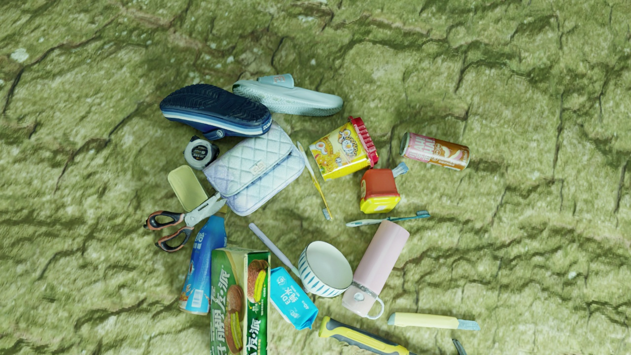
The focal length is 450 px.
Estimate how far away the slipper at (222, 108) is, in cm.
96.9
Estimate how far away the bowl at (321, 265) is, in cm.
91.4
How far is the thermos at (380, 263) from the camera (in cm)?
93.5
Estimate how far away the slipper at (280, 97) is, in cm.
99.3
